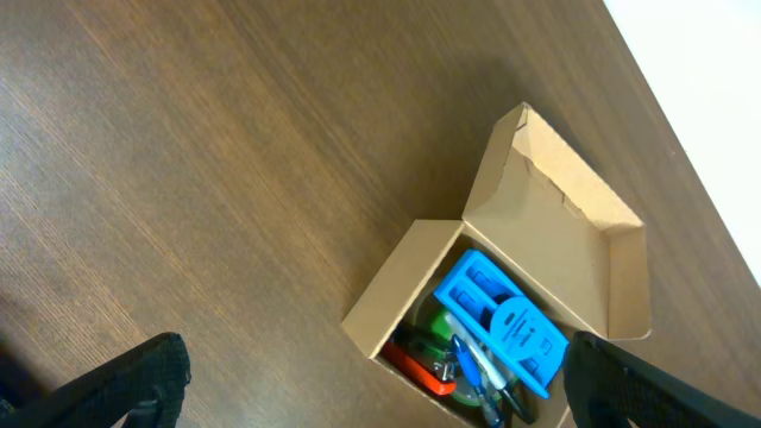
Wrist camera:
Question: What's the lateral misalignment of the blue pen @ <490, 404> relative to the jaws? Reply in plain English.
Answer: Measured sideways from the fingers, the position of the blue pen @ <490, 404> is 9.8 cm right.

Question: How far ahead, along the approach direction, is the blue pen @ <490, 404> from the gripper fingers? Reply in plain English.
Answer: Counting only the direction the gripper points, the blue pen @ <490, 404> is ahead of the jaw tips by 16.4 cm.

Question: how far forward must the claw go to be level with the blue case @ <479, 295>
Reply in plain English.
Answer: In the pointing direction, the distance still to close between the jaws and the blue case @ <479, 295> is 18.9 cm.

Question: What lateral offset separates the blue case @ <479, 295> from the gripper's fingertips? Reply in plain English.
Answer: The left/right displacement of the blue case @ <479, 295> relative to the tool tip is 8.2 cm right.

